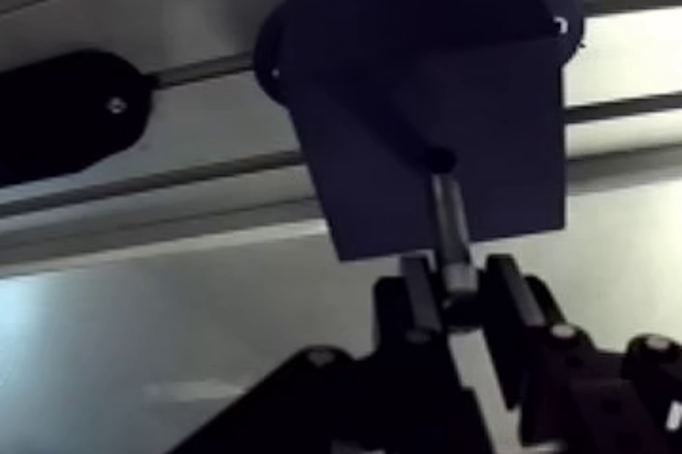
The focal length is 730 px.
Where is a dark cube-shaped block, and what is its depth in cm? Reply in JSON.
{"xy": [424, 95], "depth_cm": 19.1}
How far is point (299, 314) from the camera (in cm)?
36.2
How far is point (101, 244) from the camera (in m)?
0.33
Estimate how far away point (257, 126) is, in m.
0.29
